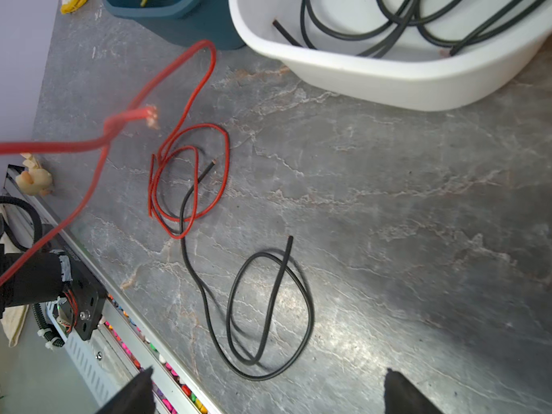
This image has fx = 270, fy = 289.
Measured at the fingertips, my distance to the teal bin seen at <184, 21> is 21.9 centimeters.
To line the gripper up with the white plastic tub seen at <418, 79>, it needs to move 5.8 centimeters to the right.
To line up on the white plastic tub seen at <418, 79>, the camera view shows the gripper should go up.
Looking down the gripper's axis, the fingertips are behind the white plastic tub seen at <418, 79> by 5.3 centimeters.
